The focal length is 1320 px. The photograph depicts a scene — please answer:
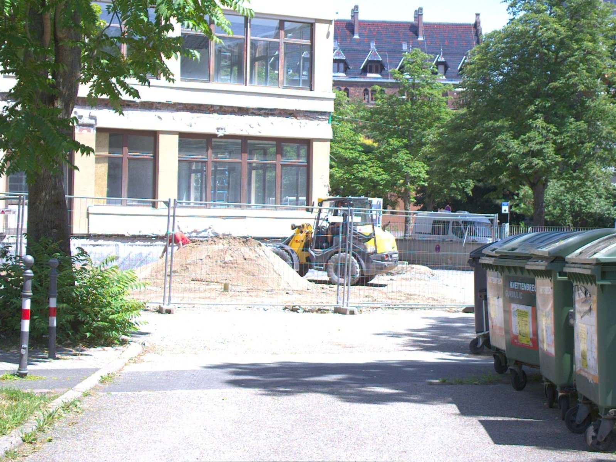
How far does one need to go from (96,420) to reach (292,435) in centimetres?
148

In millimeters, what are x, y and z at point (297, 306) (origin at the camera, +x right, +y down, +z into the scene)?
(-215, 1472, 25884)

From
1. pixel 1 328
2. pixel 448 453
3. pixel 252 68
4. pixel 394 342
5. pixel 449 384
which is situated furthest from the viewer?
pixel 252 68

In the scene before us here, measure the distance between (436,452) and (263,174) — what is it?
4358 centimetres

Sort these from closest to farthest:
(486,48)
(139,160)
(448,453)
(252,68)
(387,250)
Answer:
(448,453)
(387,250)
(139,160)
(252,68)
(486,48)

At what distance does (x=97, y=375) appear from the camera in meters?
12.3

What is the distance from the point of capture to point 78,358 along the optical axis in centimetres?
1383

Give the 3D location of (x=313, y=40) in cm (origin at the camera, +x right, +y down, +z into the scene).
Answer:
(18, -667, 4643)

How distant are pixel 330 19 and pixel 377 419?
37447 mm

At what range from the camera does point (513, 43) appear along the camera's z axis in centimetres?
5384

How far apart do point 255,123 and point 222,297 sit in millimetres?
17505

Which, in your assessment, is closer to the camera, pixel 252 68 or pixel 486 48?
pixel 252 68

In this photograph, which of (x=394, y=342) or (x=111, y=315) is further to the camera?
(x=394, y=342)

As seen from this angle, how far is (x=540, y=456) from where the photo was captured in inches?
339

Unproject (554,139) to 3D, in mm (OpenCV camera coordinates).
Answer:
(10159, -3737, 54391)

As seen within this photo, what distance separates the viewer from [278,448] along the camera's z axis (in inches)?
338

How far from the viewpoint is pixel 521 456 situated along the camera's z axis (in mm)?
8592

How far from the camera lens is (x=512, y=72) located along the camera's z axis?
5714cm

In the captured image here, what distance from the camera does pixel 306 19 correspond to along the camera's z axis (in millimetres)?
46115

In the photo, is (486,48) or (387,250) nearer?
(387,250)

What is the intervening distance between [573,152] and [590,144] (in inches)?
44.1

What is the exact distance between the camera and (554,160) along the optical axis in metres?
54.2

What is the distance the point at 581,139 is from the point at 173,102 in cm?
1904
